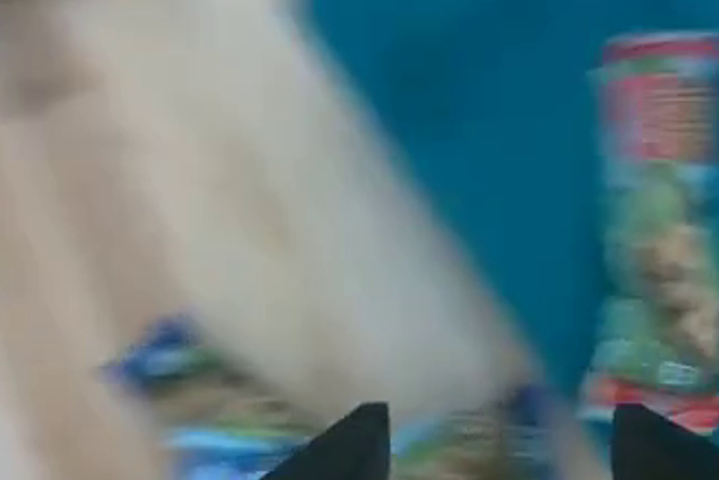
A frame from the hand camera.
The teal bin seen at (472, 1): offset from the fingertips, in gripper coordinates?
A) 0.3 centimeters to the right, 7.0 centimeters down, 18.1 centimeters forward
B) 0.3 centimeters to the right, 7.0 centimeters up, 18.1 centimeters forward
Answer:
B
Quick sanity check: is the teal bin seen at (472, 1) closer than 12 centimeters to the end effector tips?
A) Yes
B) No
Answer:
B
